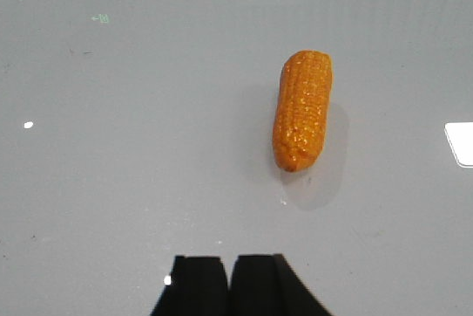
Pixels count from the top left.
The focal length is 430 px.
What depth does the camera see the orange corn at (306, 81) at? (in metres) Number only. 0.338
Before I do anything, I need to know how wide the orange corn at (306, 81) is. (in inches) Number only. 1.4
